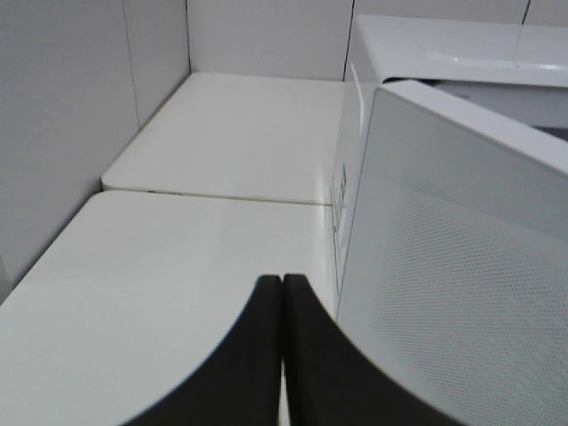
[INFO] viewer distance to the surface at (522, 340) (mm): 217
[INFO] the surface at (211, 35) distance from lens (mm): 1068
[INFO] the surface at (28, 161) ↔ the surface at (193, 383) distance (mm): 497
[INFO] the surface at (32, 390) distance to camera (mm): 358
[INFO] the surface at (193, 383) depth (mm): 69
